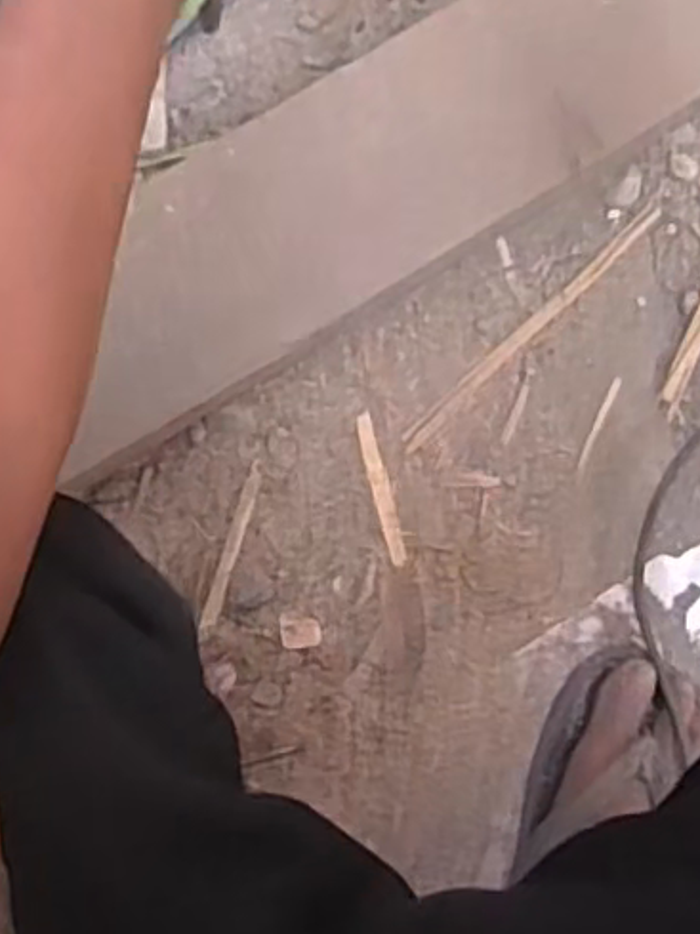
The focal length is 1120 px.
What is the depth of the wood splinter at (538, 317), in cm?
68.9
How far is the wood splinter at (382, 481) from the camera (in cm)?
67.4
